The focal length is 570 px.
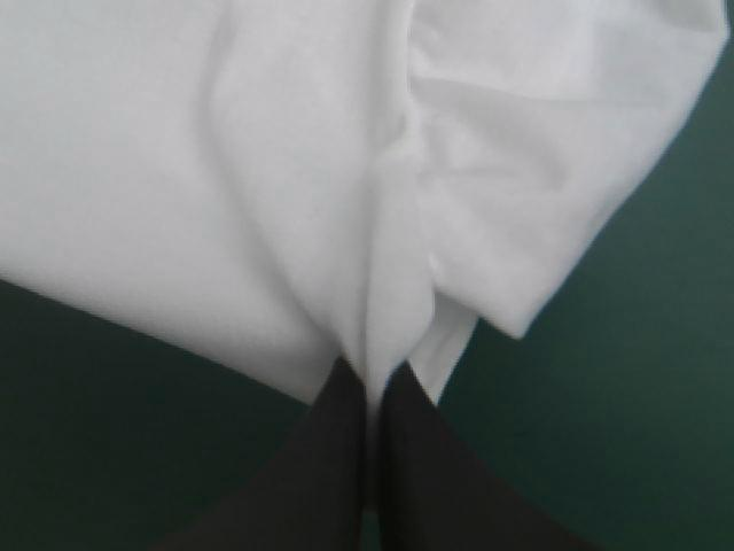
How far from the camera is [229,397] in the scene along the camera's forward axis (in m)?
0.208

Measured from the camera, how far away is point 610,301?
185mm

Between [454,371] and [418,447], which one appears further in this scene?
[454,371]

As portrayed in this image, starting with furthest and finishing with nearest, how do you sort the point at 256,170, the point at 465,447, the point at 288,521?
the point at 256,170 > the point at 465,447 > the point at 288,521

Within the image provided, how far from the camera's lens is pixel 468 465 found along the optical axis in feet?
0.260

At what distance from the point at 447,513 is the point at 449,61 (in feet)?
0.415

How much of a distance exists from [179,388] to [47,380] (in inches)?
2.07

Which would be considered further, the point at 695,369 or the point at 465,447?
the point at 695,369

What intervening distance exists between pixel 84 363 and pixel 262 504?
0.174m

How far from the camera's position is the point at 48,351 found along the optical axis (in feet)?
0.708

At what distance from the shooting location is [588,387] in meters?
0.189

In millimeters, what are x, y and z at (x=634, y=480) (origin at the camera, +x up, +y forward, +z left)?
(-77, 190, -89)

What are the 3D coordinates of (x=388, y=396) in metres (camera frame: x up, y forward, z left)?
(-0.026, 0.100, -0.004)

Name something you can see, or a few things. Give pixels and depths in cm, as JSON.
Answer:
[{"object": "white fabric", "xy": [231, 172], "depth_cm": 15.8}]

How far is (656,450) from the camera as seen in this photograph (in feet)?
0.617

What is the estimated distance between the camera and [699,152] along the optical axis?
17.7 cm

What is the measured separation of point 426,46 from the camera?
0.161 metres

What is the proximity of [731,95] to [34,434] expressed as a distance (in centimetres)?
27.1
